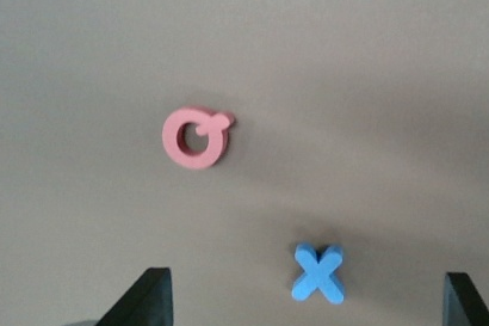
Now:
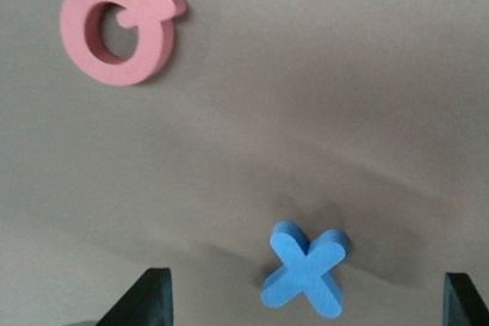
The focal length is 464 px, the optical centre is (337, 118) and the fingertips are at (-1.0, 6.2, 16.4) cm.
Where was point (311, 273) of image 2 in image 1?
[322, 274]
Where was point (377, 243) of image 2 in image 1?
[374, 251]
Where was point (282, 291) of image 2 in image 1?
[304, 289]
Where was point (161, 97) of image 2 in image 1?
[222, 173]
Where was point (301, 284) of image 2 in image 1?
[316, 283]
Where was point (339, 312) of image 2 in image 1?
[342, 299]
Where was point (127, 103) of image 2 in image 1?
[200, 178]
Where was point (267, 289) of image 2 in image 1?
[295, 288]
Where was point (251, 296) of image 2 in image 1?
[284, 295]
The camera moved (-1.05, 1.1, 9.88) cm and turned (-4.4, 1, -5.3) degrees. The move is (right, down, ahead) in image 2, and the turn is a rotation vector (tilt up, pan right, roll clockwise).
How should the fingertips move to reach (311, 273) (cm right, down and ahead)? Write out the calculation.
Match in image 1: (322, 274)
Lens distortion: small
Without the rotation = (322, 274) rotated by (4.4, -1, 5.3) degrees = (302, 233)
Disparity in y = 233 - 273 = -40 px
Pixels from centre = 233 - 118 = 115 px
Depth = (focal length * move down - pixels from centre * move ahead) / disparity = (464 * 1.1 - 115 * 9.88) / (-40) = (510.4 - 1136.2) / (-40) = -625.8 / (-40) = 15.6 cm
Right of the camera = (x - centre x) * depth / focal length = (311 - 337) * 15.6 / 464 = -0.9 cm
Down from the camera = (y - centre y) * depth / focal length = (273 - 118) * 15.6 / 464 = 5.2 cm
From the fingertips = (right, down, depth) - fingertips = (-0.9, 5.2, 15.6) - (-1.0, 6.2, 16.4) = (0.1, -1.0, -0.8) cm
Is that point where the fingertips would close? yes
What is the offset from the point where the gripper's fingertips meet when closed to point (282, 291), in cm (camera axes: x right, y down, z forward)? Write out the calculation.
Match in image 1: (304, 289)
Lens distortion: small
Without the rotation = (304, 289) rotated by (4.4, -1, 5.3) degrees = (283, 246)
Disparity in y = 246 - 291 = -45 px
Pixels from centre = 246 - 118 = 128 px
Depth = (focal length * move down - pixels from centre * move ahead) / disparity = (464 * 1.1 - 128 * 9.88) / (-45) = (510.4 - 1264.64) / (-45) = -754.24 / (-45) = 16.8 cm
Right of the camera = (x - centre x) * depth / focal length = (282 - 337) * 16.8 / 464 = -2.0 cm
Down from the camera = (y - centre y) * depth / focal length = (291 - 118) * 16.8 / 464 = 6.3 cm
From the fingertips = (right, down, depth) - fingertips = (-2.0, 6.3, 16.8) - (-1.0, 6.2, 16.4) = (-1.0, 0.1, 0.4) cm
Is that point where the fingertips would close? yes
